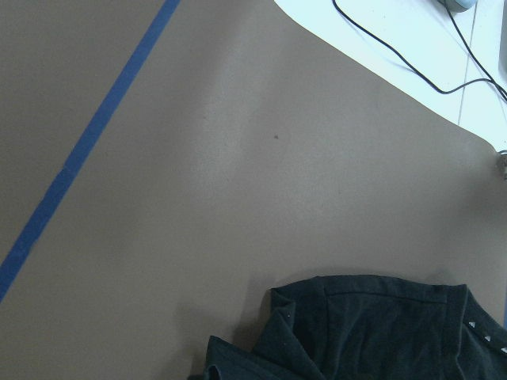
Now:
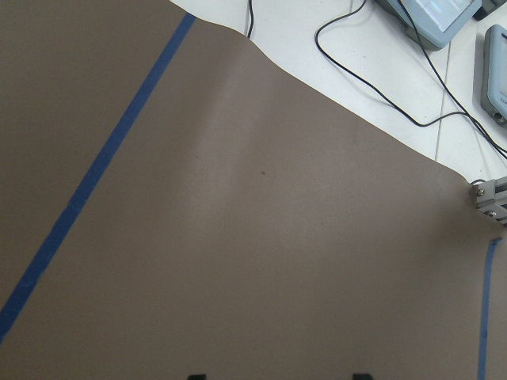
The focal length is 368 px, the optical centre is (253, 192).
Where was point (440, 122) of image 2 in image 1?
[463, 89]
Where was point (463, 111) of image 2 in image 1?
[488, 78]
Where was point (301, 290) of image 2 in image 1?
[316, 262]
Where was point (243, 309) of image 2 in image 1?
[254, 282]
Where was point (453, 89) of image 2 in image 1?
[478, 54]
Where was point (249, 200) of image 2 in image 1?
[260, 166]
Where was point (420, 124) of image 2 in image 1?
[442, 91]
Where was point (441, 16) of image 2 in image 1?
out of view
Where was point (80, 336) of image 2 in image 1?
[78, 308]
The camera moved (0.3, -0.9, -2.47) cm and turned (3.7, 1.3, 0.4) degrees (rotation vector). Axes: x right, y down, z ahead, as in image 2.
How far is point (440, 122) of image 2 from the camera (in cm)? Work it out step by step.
Match in image 1: (463, 89)
Lens distortion: small
Corrected for the turn = (463, 89) rotated by (-3.7, -1.3, -0.4) degrees = (448, 114)
Disparity in x = 448 - 440 = 8 px, too small to triangulate
Estimated depth ≈ 61.6 cm
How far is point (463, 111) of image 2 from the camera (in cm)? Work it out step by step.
Match in image 1: (488, 78)
Lens distortion: small
Corrected for the turn = (488, 78) rotated by (-3.7, -1.3, -0.4) degrees = (472, 103)
Disparity in x = 472 - 463 = 9 px, too small to triangulate
Estimated depth ≈ 64.9 cm
